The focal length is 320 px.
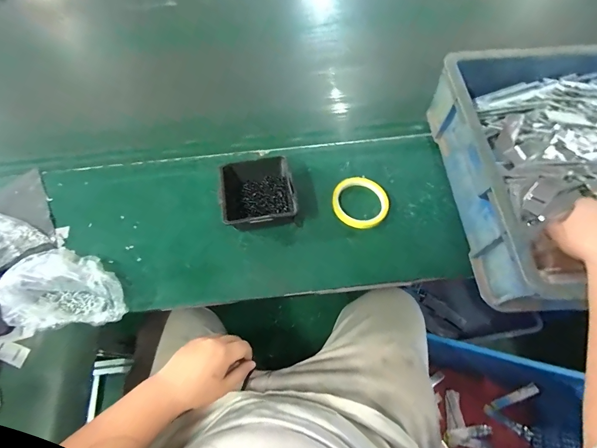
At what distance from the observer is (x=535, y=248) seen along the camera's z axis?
495 millimetres

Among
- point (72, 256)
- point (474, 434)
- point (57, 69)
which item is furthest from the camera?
point (57, 69)

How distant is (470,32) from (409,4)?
259mm

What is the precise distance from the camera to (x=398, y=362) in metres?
0.570

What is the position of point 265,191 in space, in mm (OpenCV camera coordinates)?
(-59, -58, 569)

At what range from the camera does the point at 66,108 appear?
1.435 m

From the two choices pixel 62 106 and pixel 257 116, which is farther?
pixel 62 106

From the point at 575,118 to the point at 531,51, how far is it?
0.445 feet

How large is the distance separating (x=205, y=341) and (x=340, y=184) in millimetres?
340

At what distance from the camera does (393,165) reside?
0.606 meters

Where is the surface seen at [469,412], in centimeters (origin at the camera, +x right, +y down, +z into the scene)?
(54.7, 60.5, 103.9)

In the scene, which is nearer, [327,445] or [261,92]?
[327,445]

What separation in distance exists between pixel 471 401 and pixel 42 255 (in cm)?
122.0

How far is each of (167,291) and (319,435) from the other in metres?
0.302

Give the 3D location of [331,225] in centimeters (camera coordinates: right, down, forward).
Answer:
(5.6, 0.3, 54.9)

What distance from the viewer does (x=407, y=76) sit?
137.0 cm

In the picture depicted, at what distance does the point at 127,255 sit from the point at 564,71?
812mm

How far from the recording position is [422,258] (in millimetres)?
541

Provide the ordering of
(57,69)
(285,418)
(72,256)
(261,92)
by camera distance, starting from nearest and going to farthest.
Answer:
(285,418), (72,256), (261,92), (57,69)

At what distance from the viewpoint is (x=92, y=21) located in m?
1.221

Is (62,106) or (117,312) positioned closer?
(117,312)

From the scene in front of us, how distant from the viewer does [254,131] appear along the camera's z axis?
702 millimetres

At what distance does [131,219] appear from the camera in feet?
1.890
